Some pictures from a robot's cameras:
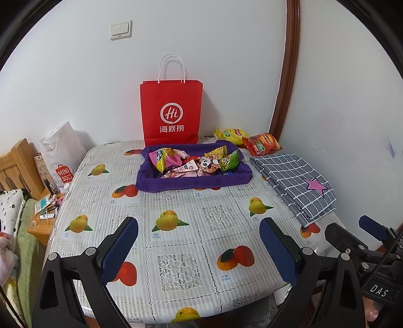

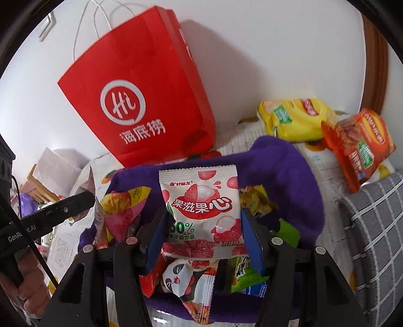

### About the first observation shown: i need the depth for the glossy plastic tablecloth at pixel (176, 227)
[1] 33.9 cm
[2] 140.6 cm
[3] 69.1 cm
[1]

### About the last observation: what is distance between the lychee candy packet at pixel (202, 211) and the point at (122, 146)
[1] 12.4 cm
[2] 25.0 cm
[2]

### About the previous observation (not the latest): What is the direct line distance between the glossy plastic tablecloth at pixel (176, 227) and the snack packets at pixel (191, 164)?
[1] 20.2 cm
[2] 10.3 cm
[1]

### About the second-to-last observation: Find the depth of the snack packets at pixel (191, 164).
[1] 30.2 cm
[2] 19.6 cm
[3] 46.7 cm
[3]

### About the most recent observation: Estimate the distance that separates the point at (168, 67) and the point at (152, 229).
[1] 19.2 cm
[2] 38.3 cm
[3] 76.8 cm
[1]

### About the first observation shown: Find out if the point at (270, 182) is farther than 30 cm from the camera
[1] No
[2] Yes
[2]

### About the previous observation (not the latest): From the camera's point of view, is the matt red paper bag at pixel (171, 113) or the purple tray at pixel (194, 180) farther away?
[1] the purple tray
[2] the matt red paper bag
[2]

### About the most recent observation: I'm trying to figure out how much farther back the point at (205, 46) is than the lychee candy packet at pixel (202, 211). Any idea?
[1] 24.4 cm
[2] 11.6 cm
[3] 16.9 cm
[2]

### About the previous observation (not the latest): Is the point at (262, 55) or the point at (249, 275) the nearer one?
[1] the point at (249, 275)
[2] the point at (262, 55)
[1]

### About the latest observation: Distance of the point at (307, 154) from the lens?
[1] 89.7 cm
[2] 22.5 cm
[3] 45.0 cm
[2]

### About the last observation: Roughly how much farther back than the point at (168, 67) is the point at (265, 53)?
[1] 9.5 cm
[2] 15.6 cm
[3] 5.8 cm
[3]

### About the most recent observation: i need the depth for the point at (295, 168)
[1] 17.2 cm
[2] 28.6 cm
[1]

